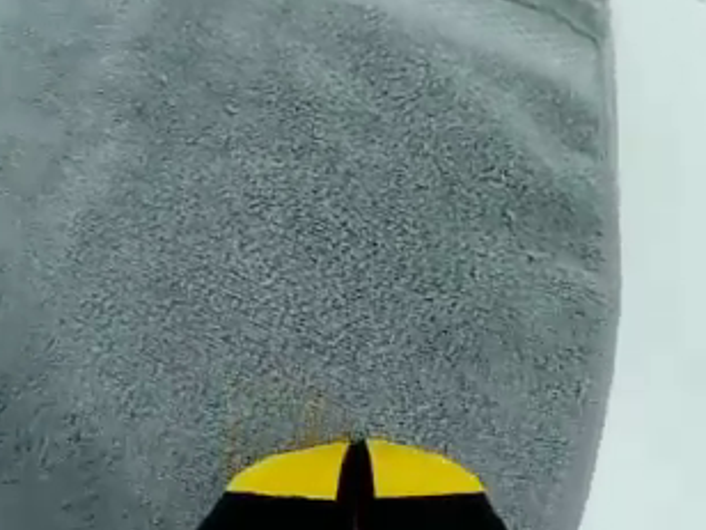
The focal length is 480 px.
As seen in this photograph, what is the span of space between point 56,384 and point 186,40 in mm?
132

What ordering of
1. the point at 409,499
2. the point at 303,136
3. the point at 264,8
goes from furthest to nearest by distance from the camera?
the point at 264,8 > the point at 303,136 > the point at 409,499

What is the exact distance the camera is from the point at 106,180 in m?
0.139

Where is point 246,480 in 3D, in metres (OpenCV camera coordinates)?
(-0.021, 0.043, 0.088)

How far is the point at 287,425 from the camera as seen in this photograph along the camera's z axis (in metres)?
0.120

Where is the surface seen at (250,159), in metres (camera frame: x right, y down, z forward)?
(-0.032, -0.033, 0.147)

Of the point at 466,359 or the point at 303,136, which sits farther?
the point at 303,136

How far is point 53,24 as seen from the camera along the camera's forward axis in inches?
6.32

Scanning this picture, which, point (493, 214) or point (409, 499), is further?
point (493, 214)

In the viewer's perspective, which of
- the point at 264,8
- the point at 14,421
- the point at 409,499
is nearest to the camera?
the point at 409,499

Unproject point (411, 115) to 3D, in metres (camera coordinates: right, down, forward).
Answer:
(0.020, -0.051, 0.159)

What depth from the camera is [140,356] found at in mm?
121

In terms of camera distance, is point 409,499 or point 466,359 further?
point 466,359

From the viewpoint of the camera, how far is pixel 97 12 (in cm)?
16.5

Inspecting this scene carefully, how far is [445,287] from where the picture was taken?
139 mm

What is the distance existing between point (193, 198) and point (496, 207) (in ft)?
0.311

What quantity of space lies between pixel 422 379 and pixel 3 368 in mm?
121

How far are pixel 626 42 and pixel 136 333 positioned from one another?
25.8cm

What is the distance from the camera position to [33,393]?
0.111 meters

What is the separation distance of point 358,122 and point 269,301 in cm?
6.7

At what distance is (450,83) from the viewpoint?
166 millimetres

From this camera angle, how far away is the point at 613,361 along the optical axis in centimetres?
14.0

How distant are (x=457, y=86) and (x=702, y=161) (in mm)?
130
